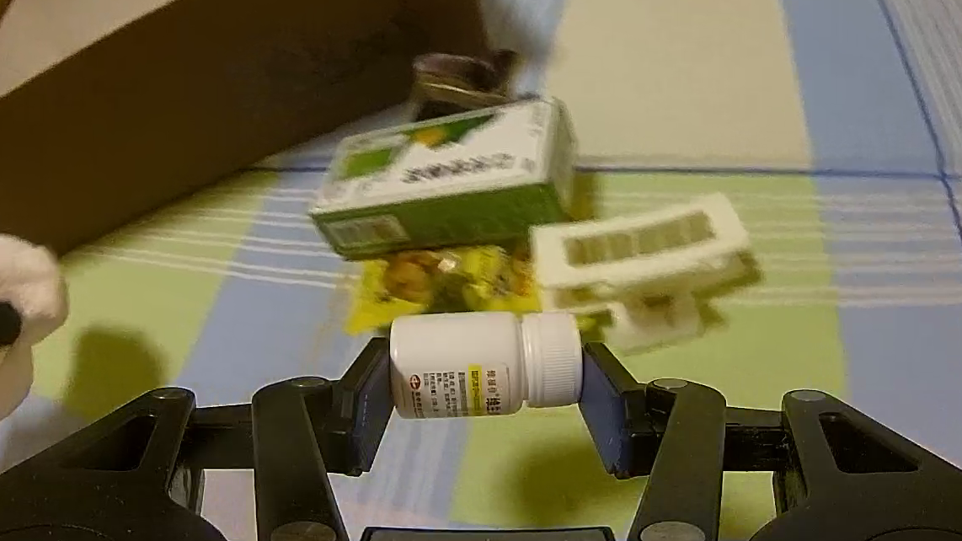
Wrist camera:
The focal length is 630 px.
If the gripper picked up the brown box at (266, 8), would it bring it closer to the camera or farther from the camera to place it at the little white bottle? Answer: closer
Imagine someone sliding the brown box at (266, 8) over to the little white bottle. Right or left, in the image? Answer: right
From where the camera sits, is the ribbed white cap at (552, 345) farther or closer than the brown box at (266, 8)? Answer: closer
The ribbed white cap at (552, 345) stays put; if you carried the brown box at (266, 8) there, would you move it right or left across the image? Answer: right
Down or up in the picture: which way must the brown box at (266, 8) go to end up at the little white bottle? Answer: down
